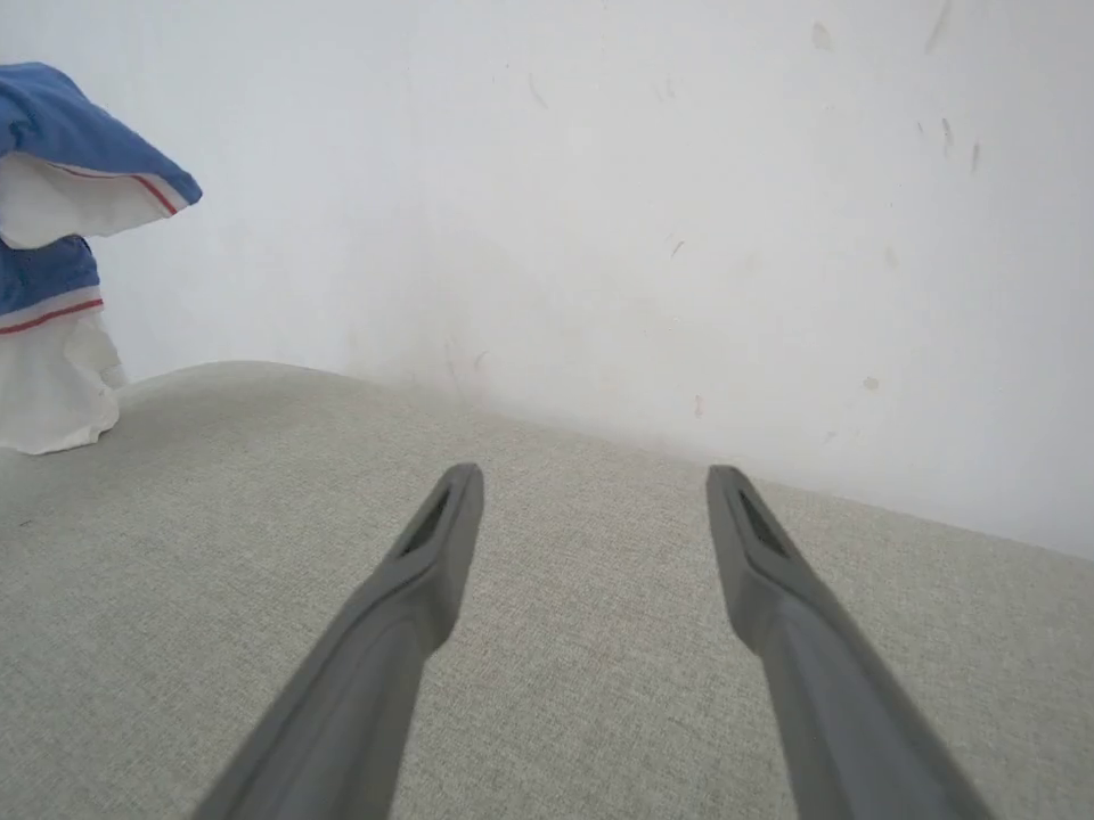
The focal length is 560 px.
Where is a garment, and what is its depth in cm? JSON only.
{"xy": [15, 172], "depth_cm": 30.3}
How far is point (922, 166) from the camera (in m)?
0.328
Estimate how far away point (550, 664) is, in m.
0.211
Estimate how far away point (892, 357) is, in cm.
38.3
